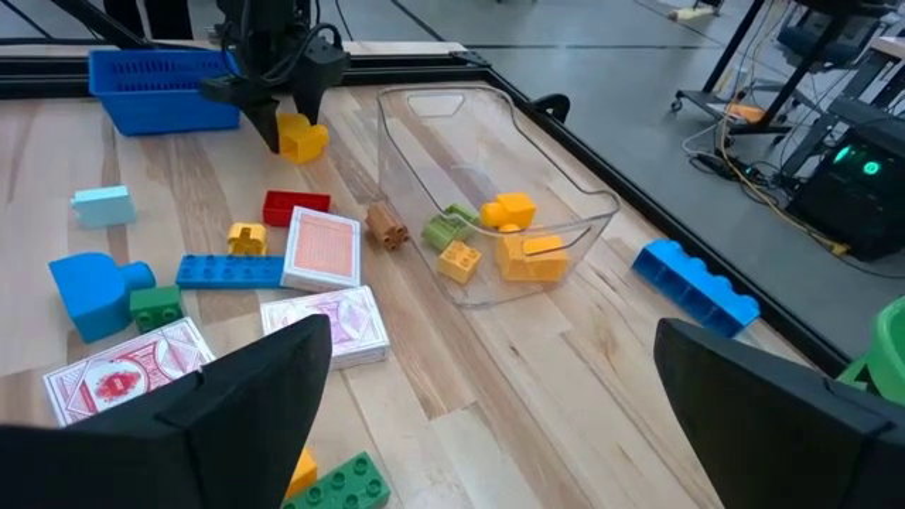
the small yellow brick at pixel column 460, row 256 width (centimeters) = 3
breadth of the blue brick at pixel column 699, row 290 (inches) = 2
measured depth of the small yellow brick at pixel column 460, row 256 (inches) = 16
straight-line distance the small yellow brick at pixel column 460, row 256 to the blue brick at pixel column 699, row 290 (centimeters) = 27
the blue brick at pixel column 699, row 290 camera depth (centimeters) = 48
